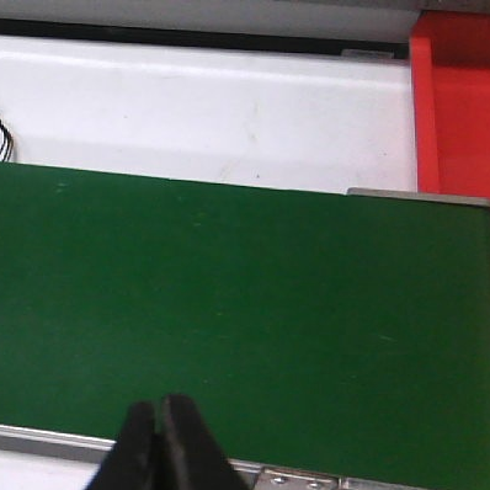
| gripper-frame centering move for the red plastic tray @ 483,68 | right: 23.3 centimetres, then up: 6.0 centimetres |
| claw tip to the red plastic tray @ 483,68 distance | 44.9 centimetres |
